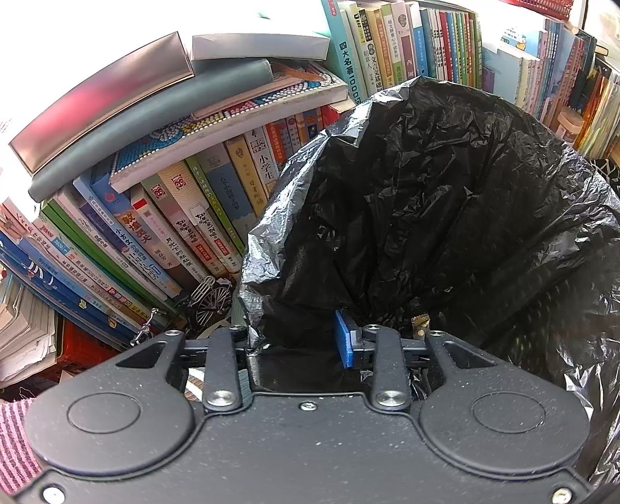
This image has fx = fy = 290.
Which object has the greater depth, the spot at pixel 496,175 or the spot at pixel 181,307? spot at pixel 181,307
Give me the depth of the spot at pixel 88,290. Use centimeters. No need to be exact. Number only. 26
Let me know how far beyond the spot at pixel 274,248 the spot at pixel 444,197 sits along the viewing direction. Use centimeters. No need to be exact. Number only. 12
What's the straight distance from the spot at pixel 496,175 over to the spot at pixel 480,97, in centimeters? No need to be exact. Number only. 7
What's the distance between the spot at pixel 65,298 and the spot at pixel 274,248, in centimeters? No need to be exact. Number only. 30
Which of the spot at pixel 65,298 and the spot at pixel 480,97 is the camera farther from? spot at pixel 65,298
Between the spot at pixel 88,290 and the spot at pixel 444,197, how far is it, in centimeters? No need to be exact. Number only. 39
